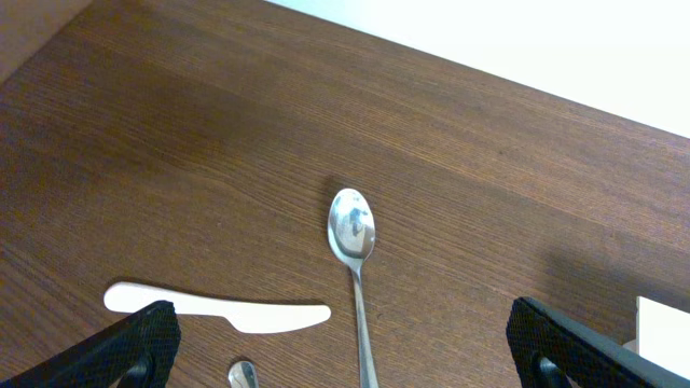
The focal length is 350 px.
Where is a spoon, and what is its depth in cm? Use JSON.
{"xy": [350, 217], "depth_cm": 29.6}
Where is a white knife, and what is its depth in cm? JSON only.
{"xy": [257, 318], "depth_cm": 27.6}
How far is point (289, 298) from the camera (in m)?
0.286
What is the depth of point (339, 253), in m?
0.299
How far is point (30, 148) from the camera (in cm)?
33.4
